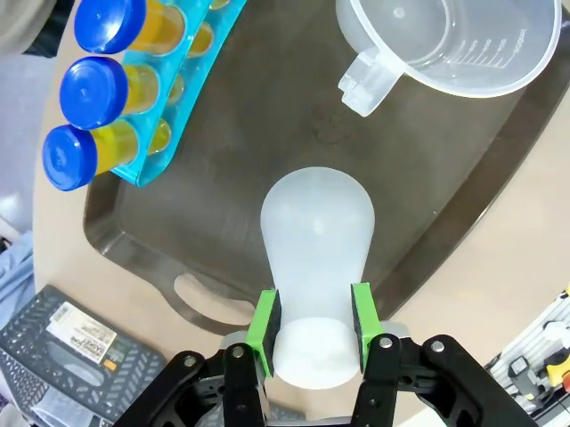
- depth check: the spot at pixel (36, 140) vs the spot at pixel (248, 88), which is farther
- The spot at pixel (36, 140).
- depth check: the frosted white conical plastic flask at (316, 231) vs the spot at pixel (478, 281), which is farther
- The spot at pixel (478, 281).
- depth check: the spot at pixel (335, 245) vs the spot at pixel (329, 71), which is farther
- The spot at pixel (329, 71).
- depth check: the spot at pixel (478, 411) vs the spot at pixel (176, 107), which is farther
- The spot at pixel (176, 107).
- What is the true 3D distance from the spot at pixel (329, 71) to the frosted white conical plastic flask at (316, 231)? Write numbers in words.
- One hundred fourteen millimetres.
